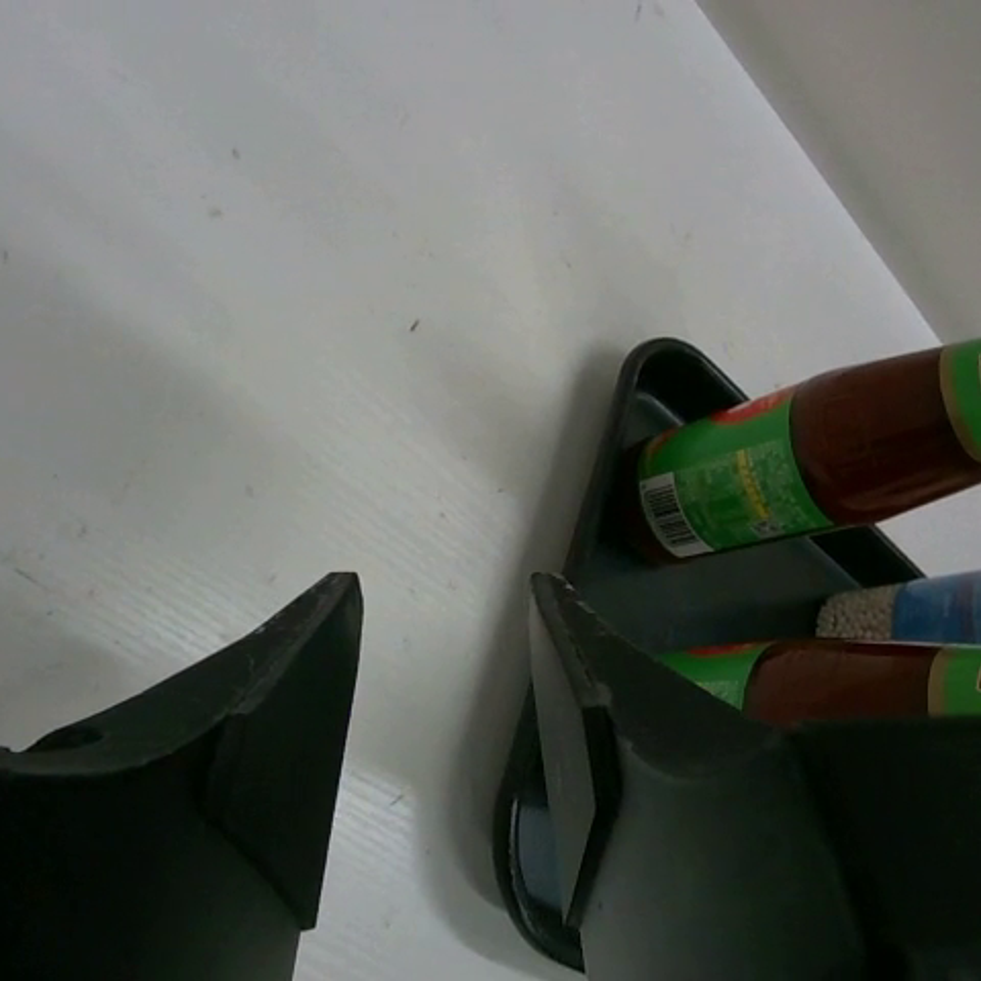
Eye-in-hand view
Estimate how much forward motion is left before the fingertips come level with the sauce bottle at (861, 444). Something like 8.5cm.
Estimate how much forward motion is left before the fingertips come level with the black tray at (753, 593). Something like 11.9cm.
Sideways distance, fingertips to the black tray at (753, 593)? Just about 13.7cm to the right.
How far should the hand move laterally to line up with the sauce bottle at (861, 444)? Should be 12.5cm to the right.
